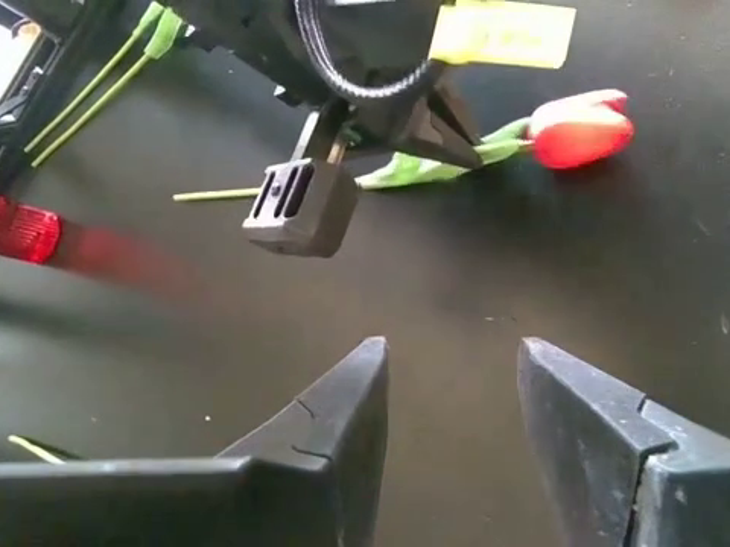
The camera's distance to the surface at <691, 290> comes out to 8.2 in.
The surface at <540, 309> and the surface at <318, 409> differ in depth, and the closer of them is the surface at <318, 409>.
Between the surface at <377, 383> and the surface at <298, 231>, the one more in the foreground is the surface at <377, 383>.
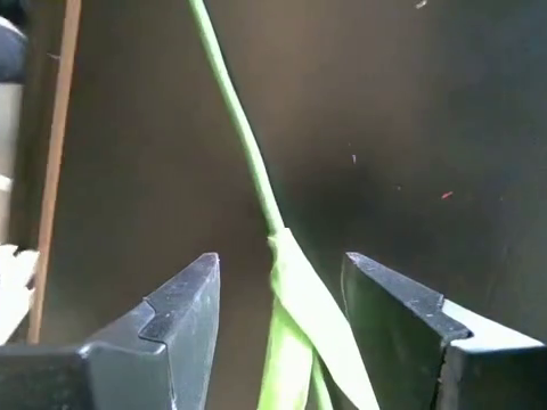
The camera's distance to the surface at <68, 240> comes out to 6.2 in.
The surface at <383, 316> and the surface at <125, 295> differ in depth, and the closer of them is the surface at <383, 316>.
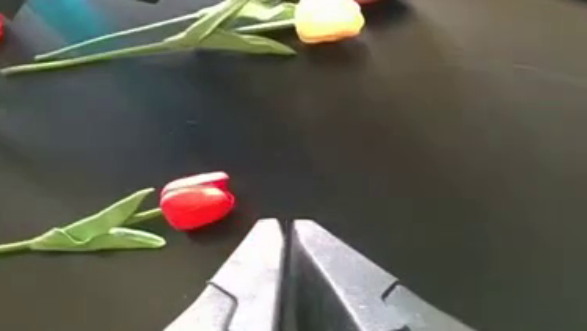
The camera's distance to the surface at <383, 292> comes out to 2.9 in.
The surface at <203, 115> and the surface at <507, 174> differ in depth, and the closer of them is the surface at <507, 174>.
